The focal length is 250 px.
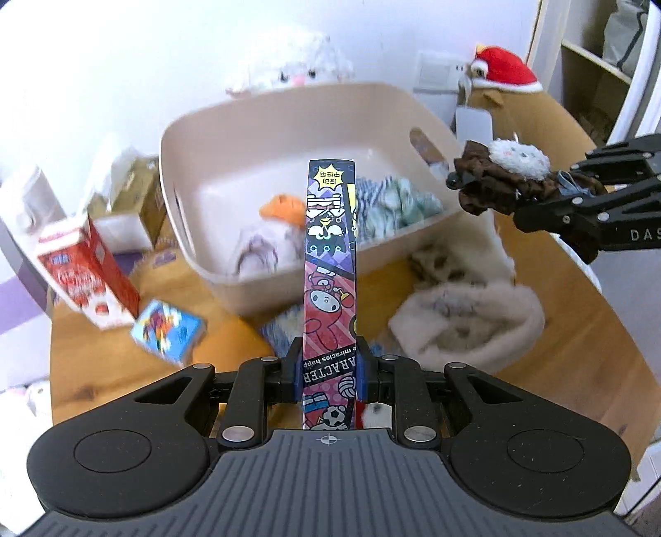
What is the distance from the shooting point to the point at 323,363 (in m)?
0.110

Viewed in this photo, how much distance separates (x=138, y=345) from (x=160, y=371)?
0.141 feet

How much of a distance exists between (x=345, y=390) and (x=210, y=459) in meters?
0.074

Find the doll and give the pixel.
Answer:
[504,178]

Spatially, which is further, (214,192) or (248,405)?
(214,192)

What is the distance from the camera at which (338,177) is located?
131 millimetres

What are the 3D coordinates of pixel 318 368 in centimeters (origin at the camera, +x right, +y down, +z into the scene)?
(-0.5, 4.2, 11.0)

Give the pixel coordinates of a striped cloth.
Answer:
(393,203)

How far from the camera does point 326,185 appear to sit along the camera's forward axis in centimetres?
13.0

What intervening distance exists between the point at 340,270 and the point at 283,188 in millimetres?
242

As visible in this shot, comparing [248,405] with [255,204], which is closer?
[248,405]

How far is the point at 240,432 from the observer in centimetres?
5.5

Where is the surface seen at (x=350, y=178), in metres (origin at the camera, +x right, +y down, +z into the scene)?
(0.012, -0.053, 0.131)

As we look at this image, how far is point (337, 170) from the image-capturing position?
132 millimetres

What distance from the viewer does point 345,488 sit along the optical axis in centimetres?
3.9

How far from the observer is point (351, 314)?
11.5 centimetres

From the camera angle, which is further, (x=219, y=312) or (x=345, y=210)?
(x=219, y=312)

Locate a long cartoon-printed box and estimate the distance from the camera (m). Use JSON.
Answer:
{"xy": [329, 264], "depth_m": 0.120}

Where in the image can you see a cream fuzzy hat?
(467, 322)

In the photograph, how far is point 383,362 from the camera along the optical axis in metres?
0.096

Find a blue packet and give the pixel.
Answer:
(170,331)

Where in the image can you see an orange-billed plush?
[281, 211]

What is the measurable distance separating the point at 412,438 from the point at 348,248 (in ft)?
0.293
